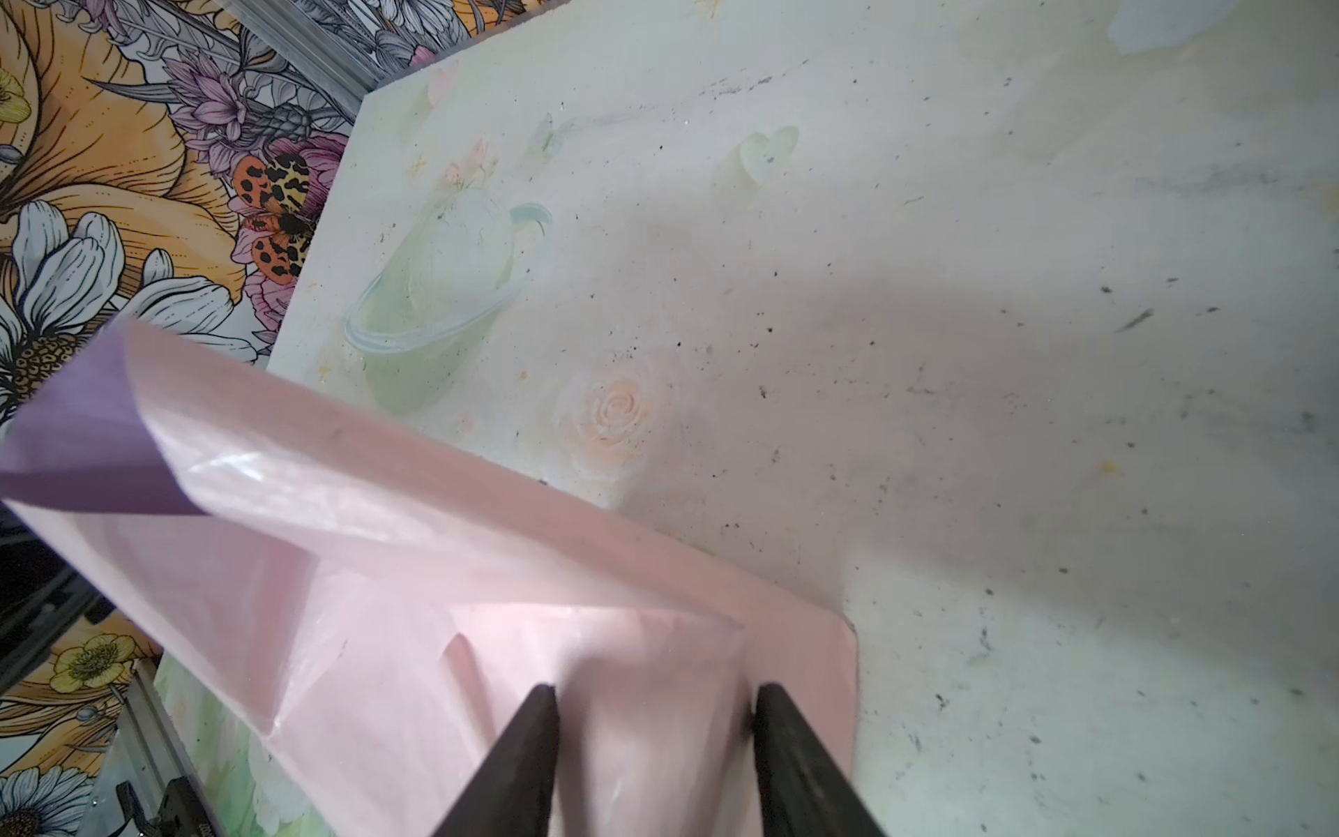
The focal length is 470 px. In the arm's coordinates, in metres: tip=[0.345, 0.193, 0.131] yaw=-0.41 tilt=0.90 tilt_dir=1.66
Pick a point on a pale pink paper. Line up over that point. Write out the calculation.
Pale pink paper: pixel (318, 605)
Spot straight below the gripper: (652, 712)
Gap right in the image ≈ -0.104 m
Gap up in the image ≈ 0.019 m
Image right, in the arm's axes = (cos(yaw), sin(yaw)) = (cos(-0.41), sin(-0.41)) = (0.917, -0.399)
Image up, in the arm's axes = (-sin(yaw), cos(yaw)) = (0.399, 0.917)
Move = gap right × image right + gap up × image up = -0.104 × (0.917, -0.399) + 0.019 × (0.399, 0.917) = (-0.088, 0.059) m
New position = tip + move = (0.345, 0.193) + (-0.088, 0.059) = (0.257, 0.252) m
Distance to move = √((-0.088)² + 0.059²) = 0.106 m
Lined up to begin with (within 0.02 m)? 0.106 ≥ 0.02, so no
